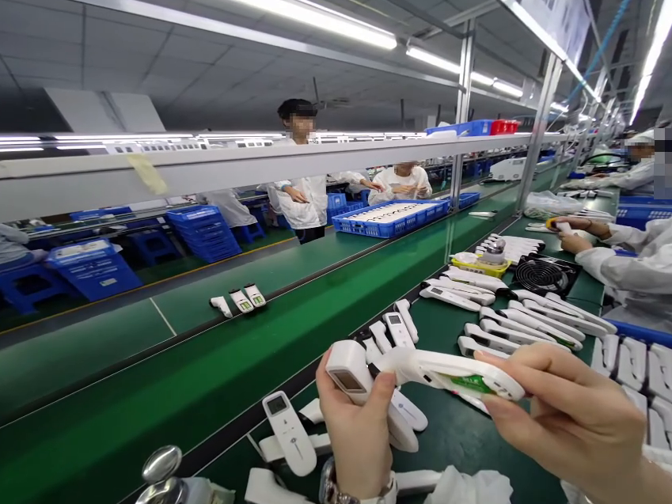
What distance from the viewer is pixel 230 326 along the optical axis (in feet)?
2.200

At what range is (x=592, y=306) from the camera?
0.574 m

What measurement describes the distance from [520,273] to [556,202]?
0.854 metres

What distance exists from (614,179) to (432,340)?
2.378m

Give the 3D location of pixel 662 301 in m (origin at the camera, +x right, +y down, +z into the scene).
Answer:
(0.871, 0.176, 0.602)

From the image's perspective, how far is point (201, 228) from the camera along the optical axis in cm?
295.9

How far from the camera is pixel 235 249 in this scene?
3.148m

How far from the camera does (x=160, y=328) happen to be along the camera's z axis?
71.6 cm

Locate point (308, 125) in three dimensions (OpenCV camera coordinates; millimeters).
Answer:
(-166, -1050, 1594)

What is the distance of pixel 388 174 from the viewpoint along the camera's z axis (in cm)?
165.6

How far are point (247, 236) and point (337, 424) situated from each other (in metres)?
3.522

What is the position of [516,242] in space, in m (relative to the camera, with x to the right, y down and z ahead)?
(0.702, -0.051, 0.922)

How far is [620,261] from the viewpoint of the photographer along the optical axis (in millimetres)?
591

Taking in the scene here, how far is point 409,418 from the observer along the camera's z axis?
0.347m

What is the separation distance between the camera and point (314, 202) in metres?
1.865
